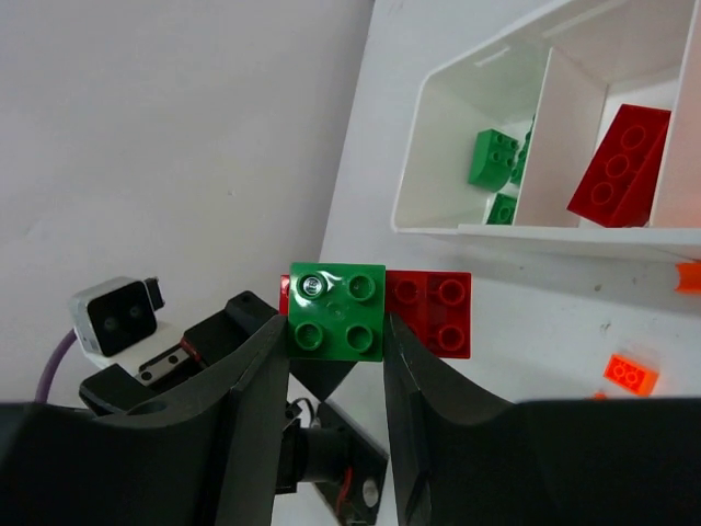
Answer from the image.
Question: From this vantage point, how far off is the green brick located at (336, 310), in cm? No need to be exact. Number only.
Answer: 14

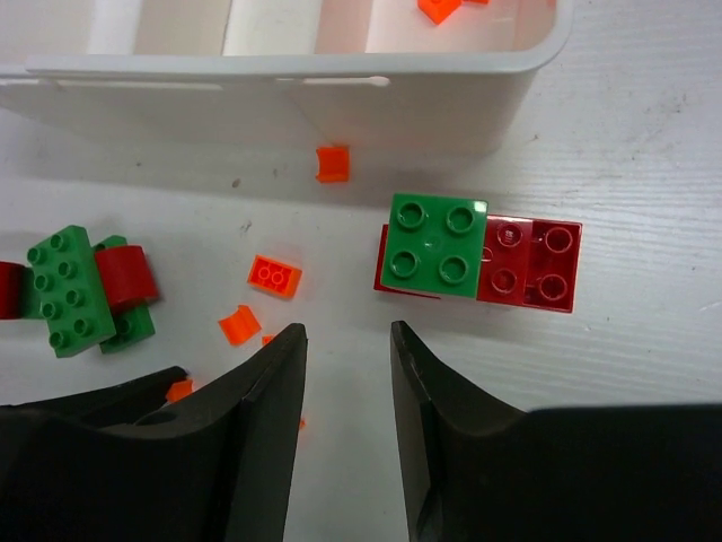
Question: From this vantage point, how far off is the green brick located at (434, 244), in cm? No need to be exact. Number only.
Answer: 14

